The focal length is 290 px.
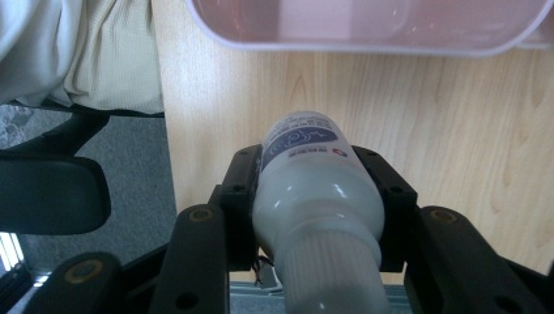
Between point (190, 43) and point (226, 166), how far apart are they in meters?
0.12

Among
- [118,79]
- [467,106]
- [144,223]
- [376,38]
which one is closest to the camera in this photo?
[376,38]

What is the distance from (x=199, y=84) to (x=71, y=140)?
0.28m

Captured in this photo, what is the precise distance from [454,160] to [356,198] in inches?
10.67

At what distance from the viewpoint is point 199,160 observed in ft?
0.94

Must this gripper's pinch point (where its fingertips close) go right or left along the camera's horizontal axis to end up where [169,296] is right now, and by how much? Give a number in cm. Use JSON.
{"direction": "left", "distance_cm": 2.8}

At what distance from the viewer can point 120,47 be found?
274mm

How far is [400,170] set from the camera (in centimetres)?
29.1

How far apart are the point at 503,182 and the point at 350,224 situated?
32.4cm

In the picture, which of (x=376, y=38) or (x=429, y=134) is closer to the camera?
(x=376, y=38)

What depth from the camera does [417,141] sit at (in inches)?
10.99

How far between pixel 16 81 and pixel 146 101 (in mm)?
116

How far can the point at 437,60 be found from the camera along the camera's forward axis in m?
0.25

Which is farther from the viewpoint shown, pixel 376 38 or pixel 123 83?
pixel 123 83

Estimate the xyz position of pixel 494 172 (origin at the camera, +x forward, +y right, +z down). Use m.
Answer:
(0.292, 0.226, 0.016)

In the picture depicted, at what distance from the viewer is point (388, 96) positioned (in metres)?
0.26

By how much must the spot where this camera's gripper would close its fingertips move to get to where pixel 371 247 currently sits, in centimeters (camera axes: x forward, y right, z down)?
(-5.1, 1.2, 1.3)

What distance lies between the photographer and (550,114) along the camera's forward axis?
268 mm

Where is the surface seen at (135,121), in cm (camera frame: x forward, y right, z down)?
(88.9, -44.3, -11.2)

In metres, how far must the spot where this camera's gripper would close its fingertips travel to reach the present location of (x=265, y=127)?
0.17

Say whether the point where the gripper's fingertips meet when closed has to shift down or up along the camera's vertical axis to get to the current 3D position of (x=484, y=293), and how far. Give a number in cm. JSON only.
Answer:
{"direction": "down", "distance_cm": 1.7}

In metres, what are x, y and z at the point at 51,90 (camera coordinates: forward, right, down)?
(0.309, -0.247, -0.072)

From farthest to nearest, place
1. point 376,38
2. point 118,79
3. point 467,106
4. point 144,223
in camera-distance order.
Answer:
point 144,223 → point 118,79 → point 467,106 → point 376,38

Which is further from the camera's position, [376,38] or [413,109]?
[413,109]

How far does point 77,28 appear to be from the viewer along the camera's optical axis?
0.26 metres

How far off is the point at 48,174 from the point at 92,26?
0.15 metres

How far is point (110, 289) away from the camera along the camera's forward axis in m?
0.05
